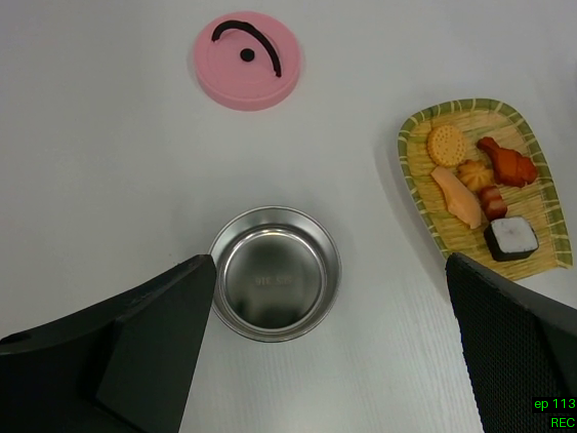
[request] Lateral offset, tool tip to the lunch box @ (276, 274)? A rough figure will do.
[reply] left: 2 inches
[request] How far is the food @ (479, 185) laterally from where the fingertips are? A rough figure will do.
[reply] right: 7 inches
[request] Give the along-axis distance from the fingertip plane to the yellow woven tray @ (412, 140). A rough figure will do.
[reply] 10 inches
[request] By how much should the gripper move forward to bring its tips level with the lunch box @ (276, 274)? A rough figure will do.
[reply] 5 inches
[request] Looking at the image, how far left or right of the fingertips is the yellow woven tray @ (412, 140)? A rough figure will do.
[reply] right: 4 inches
